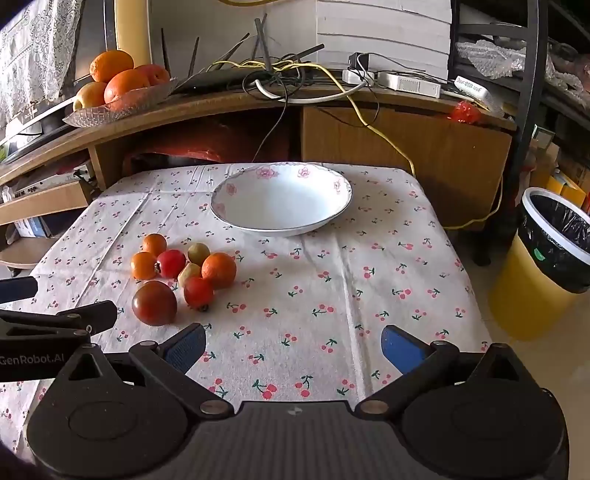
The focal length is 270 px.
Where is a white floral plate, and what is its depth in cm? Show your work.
Pixel: (285, 199)
Endpoints: (211, 199), (351, 199)
Size in pixels = 351 - 211 = 140 px
Physical size ≈ 17.7 cm
Depth = focal length × physical size / size in pixels = 270 × 17.7 / 140 = 34.1 cm
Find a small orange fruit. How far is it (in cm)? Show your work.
Pixel: (218, 268)
Endpoints: (207, 257), (232, 282)
Size in pixels = √((232 - 207)² + (282 - 257)²) = 35 px
Physical size ≈ 3.4 cm
Depth = focal length × physical size / size in pixels = 270 × 3.4 / 35 = 26.2 cm
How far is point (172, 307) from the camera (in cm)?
22.2
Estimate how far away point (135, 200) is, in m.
0.400
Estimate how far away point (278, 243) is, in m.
0.314
